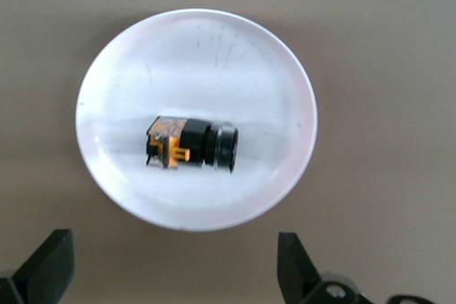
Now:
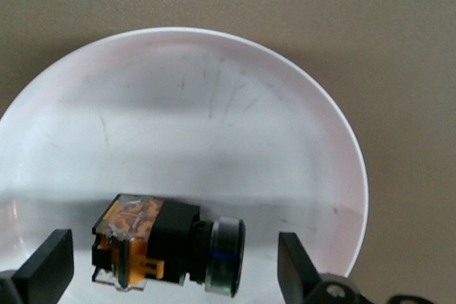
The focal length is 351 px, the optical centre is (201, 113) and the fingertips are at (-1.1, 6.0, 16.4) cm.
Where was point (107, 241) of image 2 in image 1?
[155, 138]
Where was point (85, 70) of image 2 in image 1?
[136, 37]
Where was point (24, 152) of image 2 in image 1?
[100, 89]
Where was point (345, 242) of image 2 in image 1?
[304, 144]
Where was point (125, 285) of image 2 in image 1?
[167, 165]
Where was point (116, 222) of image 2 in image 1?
[159, 129]
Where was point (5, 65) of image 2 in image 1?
[85, 34]
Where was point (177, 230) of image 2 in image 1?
[197, 132]
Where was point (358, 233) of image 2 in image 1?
[311, 139]
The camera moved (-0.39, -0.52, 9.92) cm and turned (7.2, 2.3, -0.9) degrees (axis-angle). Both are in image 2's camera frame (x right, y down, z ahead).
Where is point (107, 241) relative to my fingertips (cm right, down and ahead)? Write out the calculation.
In image 1: (155, 138)
Lens distortion: small
Without the rotation = (155, 138) rotated by (-7.2, -2.3, 0.9) degrees = (139, 182)
Parallax in y = 182 - 241 = -59 px
Pixels from centre = 182 - 113 = 69 px
Depth = (focal length * move down - pixels from centre * move ahead) / parallax = (351 * (-0.52) - 69 * 9.92) / (-59) = (-182.52 - 684.48) / (-59) = -867 / (-59) = 14.7 cm
Right of the camera = (x - centre x) * depth / focal length = (107 - 201) * 14.7 / 351 = -3.9 cm
Down from the camera = (y - centre y) * depth / focal length = (241 - 113) * 14.7 / 351 = 5.4 cm
Offset = (right, down, depth) - fingertips = (-3.9, 5.4, 14.7) - (-1.1, 6.0, 16.4) = (-2.8, -0.6, -1.7) cm
If I closed now, would that point be between the fingertips? maybe
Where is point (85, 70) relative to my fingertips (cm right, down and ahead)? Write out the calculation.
In image 1: (136, 37)
Lens distortion: small
Without the rotation = (136, 37) rotated by (-7.2, -2.3, 0.9) degrees = (124, 81)
Parallax in x = 124 - 85 = 39 px
Pixels from centre = 124 - 201 = -77 px
Depth = (focal length * move right - pixels from centre * move ahead) / parallax = (351 * (-0.39) - (-77) * 9.92) / 39 = (-136.89 - (-763.84)) / 39 = 626.95 / 39 = 16.1 cm
Right of the camera = (x - centre x) * depth / focal length = (85 - 201) * 16.1 / 351 = -5.3 cm
Down from the camera = (y - centre y) * depth / focal length = (70 - 113) * 16.1 / 351 = -2.0 cm
Offset = (right, down, depth) - fingertips = (-5.3, -2.0, 16.1) - (-1.1, 6.0, 16.4) = (-4.2, -8.0, -0.3) cm
If I closed now, would that point be between the fingertips? no
